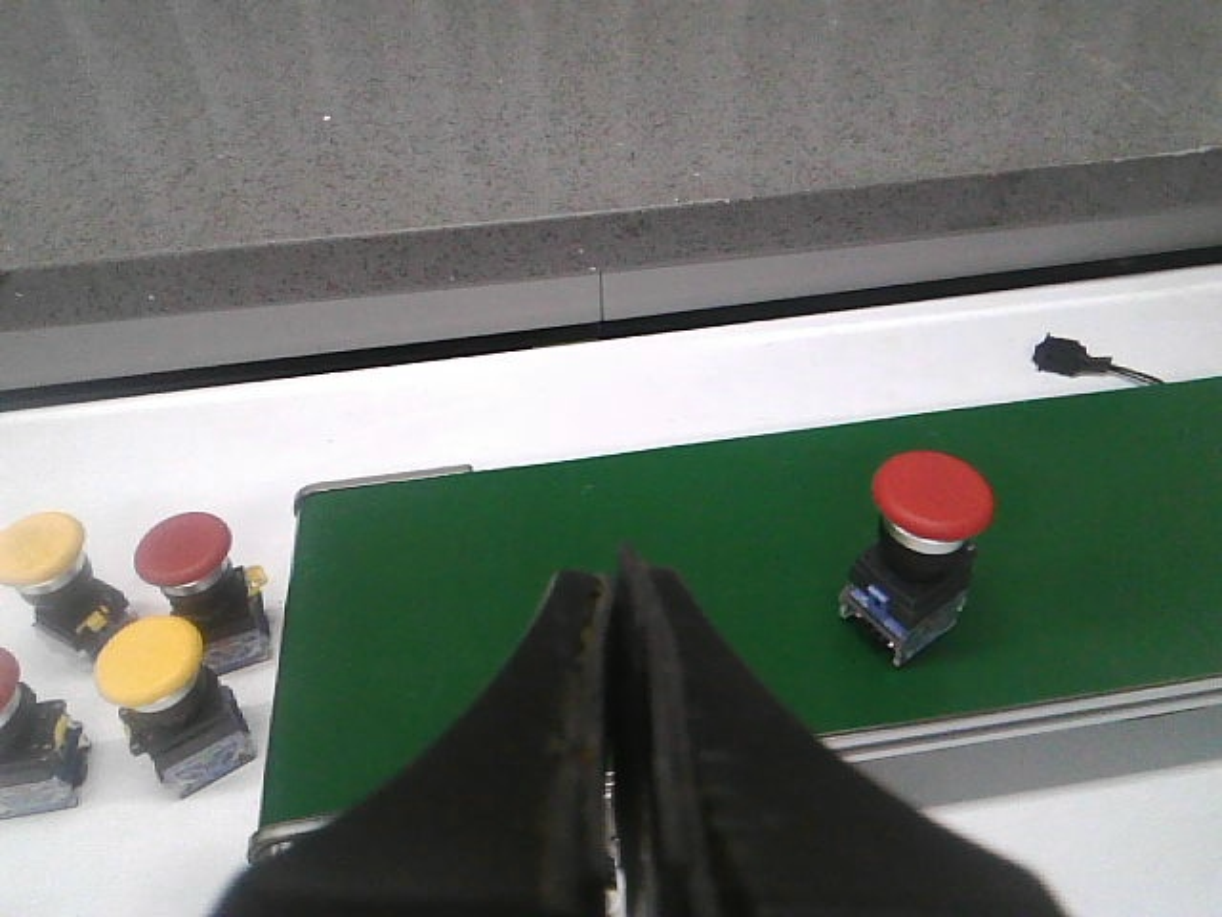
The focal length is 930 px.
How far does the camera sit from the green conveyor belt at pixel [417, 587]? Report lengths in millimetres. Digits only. 379
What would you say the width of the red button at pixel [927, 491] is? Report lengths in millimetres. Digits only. 37
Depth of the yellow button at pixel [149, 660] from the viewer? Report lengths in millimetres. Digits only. 351
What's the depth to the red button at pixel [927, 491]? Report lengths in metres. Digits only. 0.313
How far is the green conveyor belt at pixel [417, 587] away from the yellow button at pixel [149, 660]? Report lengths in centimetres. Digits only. 9.9
